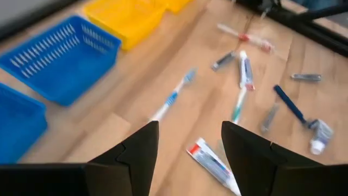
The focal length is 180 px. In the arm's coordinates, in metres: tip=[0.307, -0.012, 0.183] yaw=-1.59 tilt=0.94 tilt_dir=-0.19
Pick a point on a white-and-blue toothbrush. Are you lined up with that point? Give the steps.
White-and-blue toothbrush: at (173, 98)
Where the gripper would land if lowered straight down: (153, 178)
Gap right in the image ≈ 0.028 m
Gap up in the image ≈ 0.142 m
Image right, in the arm's axes = (cos(yaw), sin(yaw)) = (cos(-1.59), sin(-1.59)) = (-0.019, -1.000)
Image up, in the arm's axes = (-sin(yaw), cos(yaw)) = (1.000, -0.019)
Move = gap right * image right + gap up * image up = 0.028 * (-0.019, -1.000) + 0.142 * (1.000, -0.019) = (0.141, -0.031) m
New position = tip + move = (0.307, -0.012) + (0.141, -0.031) = (0.448, -0.043) m
Distance to move = sqrt(0.141^2 + (-0.031)^2) = 0.144 m
Lined up (within 0.02 m)? 0.144 >= 0.02, so no
